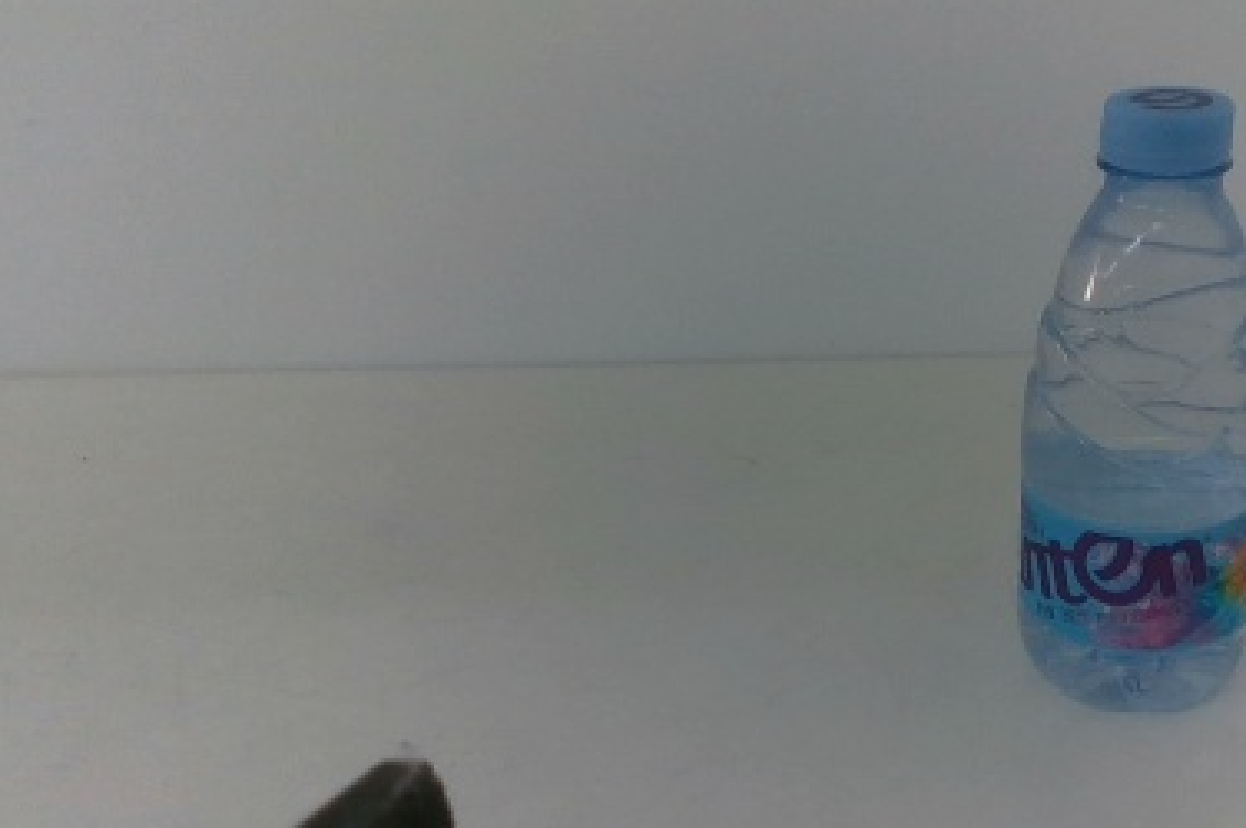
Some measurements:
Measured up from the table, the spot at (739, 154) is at 89 millimeters.
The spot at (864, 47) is 131 millimeters above the table.
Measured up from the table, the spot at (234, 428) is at 0 millimeters.
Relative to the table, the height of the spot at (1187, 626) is 33 millimeters.
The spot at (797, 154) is 89 millimeters above the table.
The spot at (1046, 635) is 21 millimeters above the table.
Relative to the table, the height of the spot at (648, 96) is 113 millimeters.
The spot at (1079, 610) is 35 millimeters above the table.
